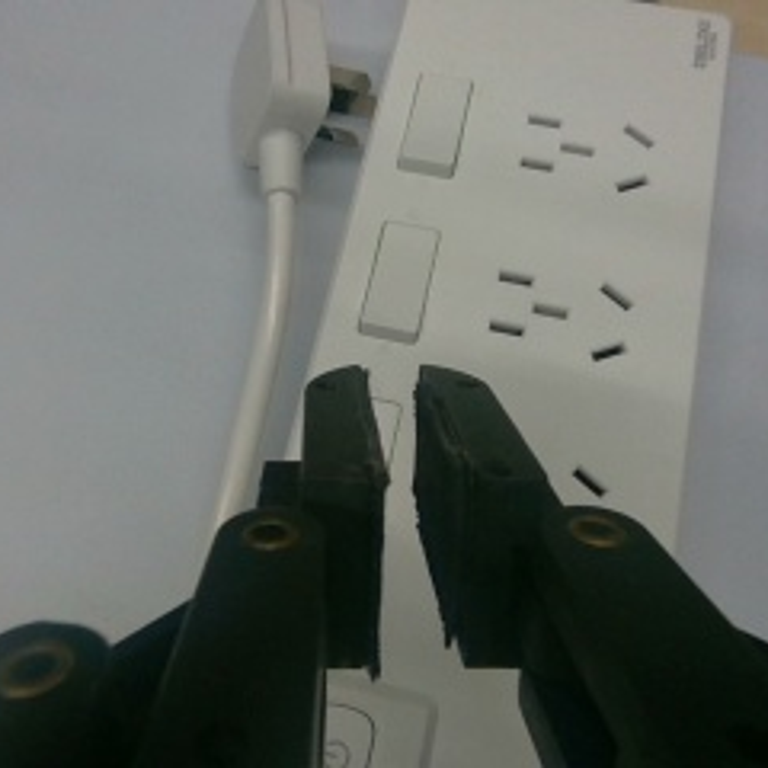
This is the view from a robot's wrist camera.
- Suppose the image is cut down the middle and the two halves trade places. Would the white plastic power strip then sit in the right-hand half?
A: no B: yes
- A
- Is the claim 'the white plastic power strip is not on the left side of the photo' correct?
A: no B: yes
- B
